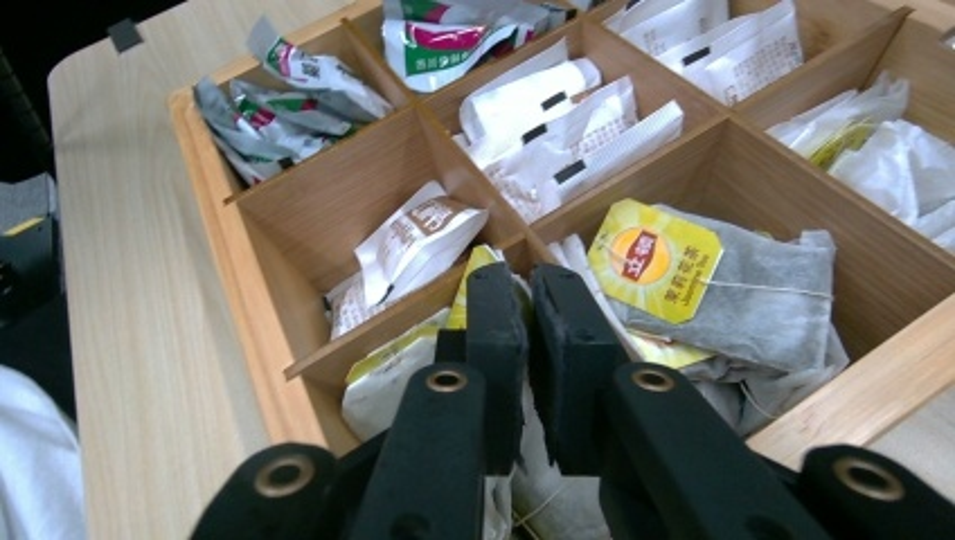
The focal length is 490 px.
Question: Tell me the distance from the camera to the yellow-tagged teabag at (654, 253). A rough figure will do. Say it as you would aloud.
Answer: one hundred thirty-four millimetres

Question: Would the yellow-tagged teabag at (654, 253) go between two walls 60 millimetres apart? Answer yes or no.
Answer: yes

